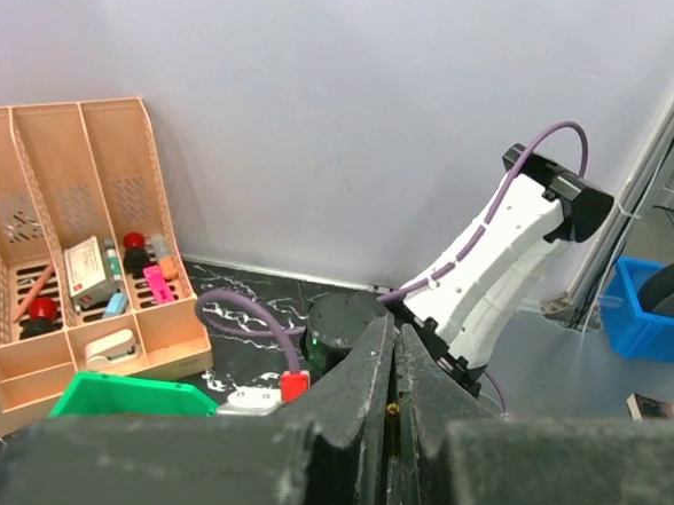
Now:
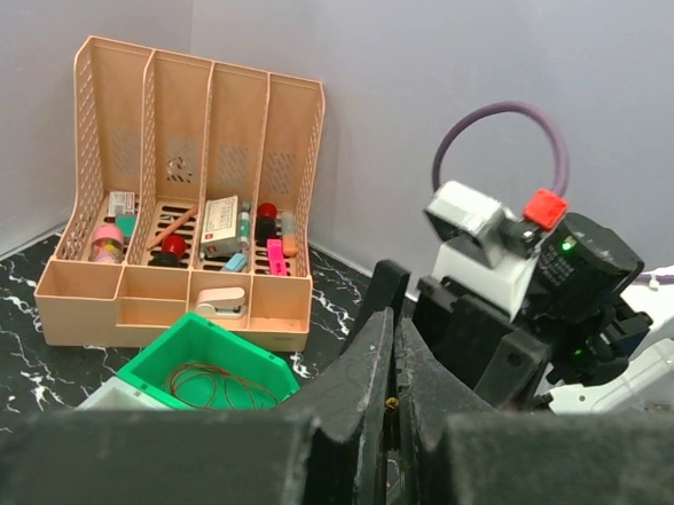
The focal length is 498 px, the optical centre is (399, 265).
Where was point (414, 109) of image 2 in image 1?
[243, 99]
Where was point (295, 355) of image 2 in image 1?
[206, 373]
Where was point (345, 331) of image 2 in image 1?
[249, 333]
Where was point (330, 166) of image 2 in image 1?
[182, 177]
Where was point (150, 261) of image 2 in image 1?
[22, 333]
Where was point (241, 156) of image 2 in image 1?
[83, 195]
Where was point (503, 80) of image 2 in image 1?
[318, 50]
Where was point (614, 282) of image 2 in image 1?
moved
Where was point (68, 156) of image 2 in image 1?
out of view
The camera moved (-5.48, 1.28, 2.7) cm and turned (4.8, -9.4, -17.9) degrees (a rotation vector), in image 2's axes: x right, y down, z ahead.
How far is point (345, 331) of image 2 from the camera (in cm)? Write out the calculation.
Same point in image 1: (249, 333)
Lens distortion: small
Corrected for the turn = (249, 333) rotated by (-4.8, 9.4, 17.9) degrees = (313, 336)
Disparity in x = 313 - 345 = -32 px
Pixels from centre = 313 - 399 = -86 px
Depth = (focal length × move right - pixels from centre × move ahead) / disparity = (498 × (-5.48) - (-86) × 2.7) / (-32) = (-2729.04 - (-232.2)) / (-32) = -2496.84 / (-32) = 78.0 cm
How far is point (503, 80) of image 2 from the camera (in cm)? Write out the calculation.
Same point in image 1: (318, 50)
Lens distortion: small
Corrected for the turn = (318, 50) rotated by (-4.8, 9.4, 17.9) degrees = (461, 96)
Disparity in x = 461 - 503 = -42 px
Pixels from centre = 461 - 399 = 62 px
Depth = (focal length × move right - pixels from centre × move ahead) / disparity = (498 × (-5.48) - 62 × 2.7) / (-42) = (-2729.04 - 167.4) / (-42) = -2896.44 / (-42) = 69.0 cm
